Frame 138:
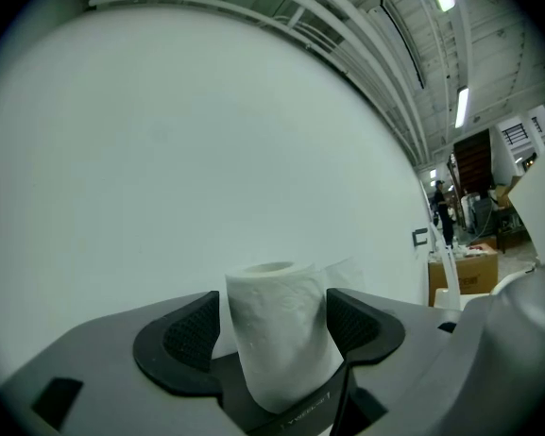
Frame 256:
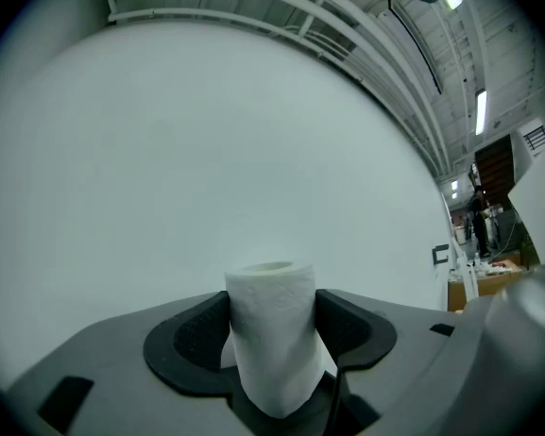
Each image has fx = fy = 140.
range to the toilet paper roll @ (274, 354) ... 66 mm
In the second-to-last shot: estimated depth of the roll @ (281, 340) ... 69 mm
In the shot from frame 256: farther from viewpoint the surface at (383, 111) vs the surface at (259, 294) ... The surface at (383, 111)
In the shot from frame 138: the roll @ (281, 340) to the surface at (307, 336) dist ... 18 mm
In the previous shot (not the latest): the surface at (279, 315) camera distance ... 70 mm
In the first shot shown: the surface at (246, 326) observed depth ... 73 mm
